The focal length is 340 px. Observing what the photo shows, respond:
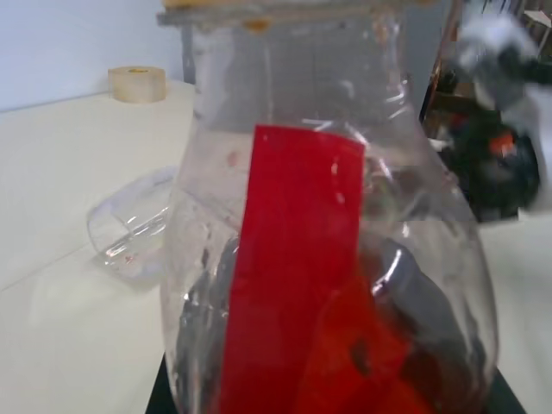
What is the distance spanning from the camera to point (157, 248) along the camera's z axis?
0.276 meters

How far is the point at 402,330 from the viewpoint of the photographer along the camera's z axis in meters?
0.063

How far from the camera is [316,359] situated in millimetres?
63

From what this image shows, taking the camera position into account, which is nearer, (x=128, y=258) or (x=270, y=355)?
(x=270, y=355)

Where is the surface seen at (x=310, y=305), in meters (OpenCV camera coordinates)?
(0.007, 0.019, 0.065)

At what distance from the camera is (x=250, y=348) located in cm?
6.1

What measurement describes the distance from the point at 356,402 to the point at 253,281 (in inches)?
1.11

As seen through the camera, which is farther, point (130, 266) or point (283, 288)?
point (130, 266)

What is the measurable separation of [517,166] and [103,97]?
716 mm

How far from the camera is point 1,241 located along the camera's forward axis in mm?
285

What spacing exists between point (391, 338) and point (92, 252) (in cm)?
27.5

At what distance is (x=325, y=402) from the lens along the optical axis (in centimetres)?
6.2

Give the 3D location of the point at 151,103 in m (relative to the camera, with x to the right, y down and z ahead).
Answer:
(-0.244, -0.205, 0.663)

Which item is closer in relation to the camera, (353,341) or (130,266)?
(353,341)

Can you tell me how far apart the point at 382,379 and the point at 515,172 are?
0.212 meters

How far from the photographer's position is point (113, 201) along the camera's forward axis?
0.322m

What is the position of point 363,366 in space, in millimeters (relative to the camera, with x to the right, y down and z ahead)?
(16, 28, 60)

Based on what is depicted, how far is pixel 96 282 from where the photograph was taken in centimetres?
25.0

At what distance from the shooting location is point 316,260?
67mm

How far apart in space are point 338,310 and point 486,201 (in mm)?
213
